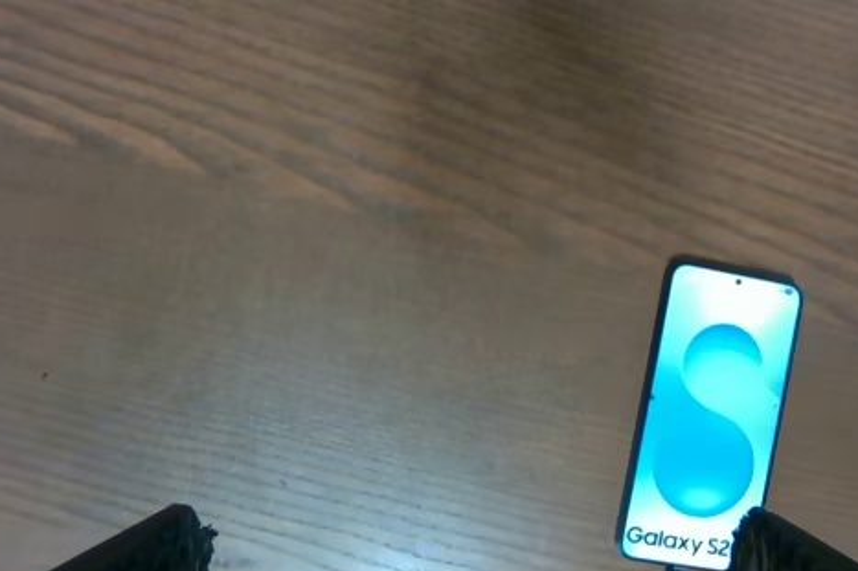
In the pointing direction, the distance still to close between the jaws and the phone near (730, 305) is 0.213 meters.
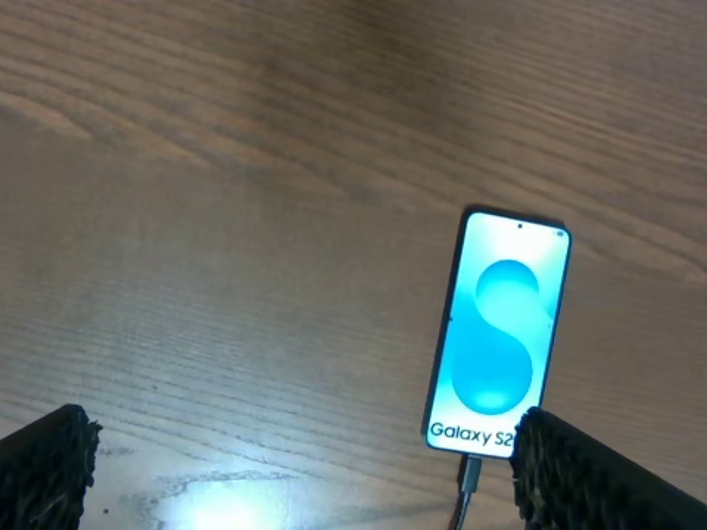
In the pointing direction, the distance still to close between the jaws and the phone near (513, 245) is 0.213 meters.
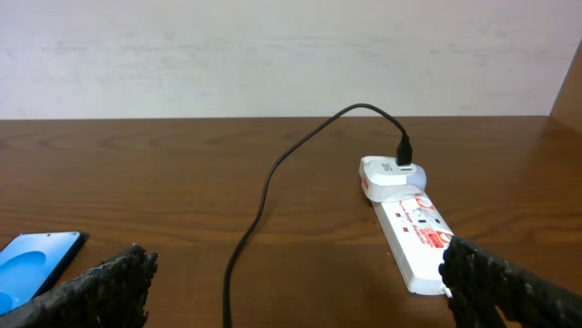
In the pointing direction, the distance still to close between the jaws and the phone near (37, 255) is 0.159 meters.
